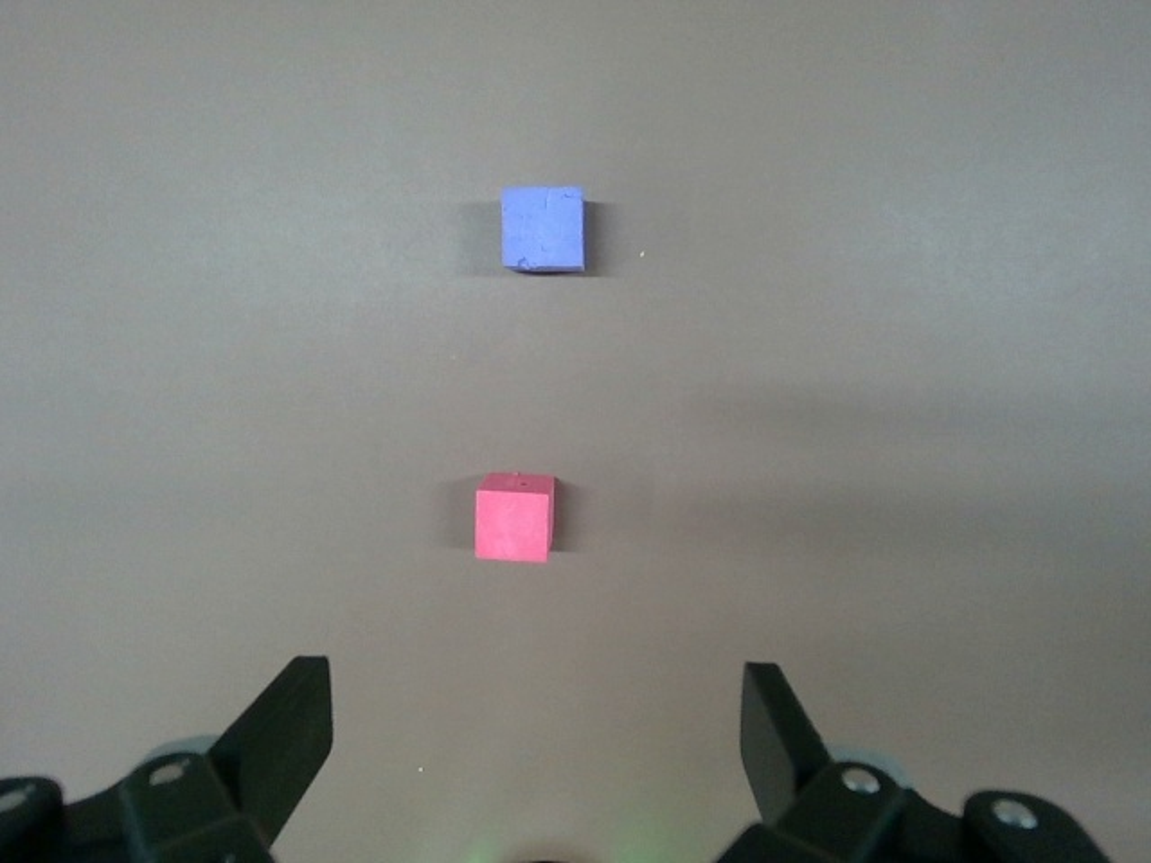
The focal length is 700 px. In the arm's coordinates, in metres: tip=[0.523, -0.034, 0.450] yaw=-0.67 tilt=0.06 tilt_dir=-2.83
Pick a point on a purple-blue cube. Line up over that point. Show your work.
Purple-blue cube: at (542, 214)
Going straight down, the gripper lands at: (587, 438)
Error right in the image: about -0.029 m
Error up in the image: about 0.181 m
Image right, in the arm's axes = (cos(yaw), sin(yaw)) = (cos(-0.67), sin(-0.67)) = (0.784, -0.621)
Image up, in the arm's axes = (-sin(yaw), cos(yaw)) = (0.621, 0.784)
Move = error right * image right + error up * image up = -0.029 * (0.784, -0.621) + 0.181 * (0.621, 0.784) = (0.090, 0.160) m
Goal = tip + move = (0.523, -0.034) + (0.090, 0.160) = (0.613, 0.126) m
Distance to move = sqrt(0.090^2 + 0.160^2) = 0.184 m
Lined up before moving (within 0.02 m)? 0.184 >= 0.02, so no
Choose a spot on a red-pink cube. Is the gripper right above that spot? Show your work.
Red-pink cube: at (513, 502)
Going straight down, the gripper lands at: (587, 438)
Error right in the image: about -0.060 m
Error up in the image: about -0.044 m
Image right, in the arm's axes = (cos(yaw), sin(yaw)) = (cos(-0.67), sin(-0.67)) = (0.784, -0.621)
Image up, in the arm's axes = (-sin(yaw), cos(yaw)) = (0.621, 0.784)
Move = error right * image right + error up * image up = -0.060 * (0.784, -0.621) + (-0.044) * (0.621, 0.784) = (-0.074, 0.003) m
Goal = tip + move = (0.523, -0.034) + (-0.074, 0.003) = (0.449, -0.031) m
Distance to move = sqrt((-0.074)^2 + 0.003^2) = 0.074 m
Lined up (within 0.02 m)? 0.074 >= 0.02, so no
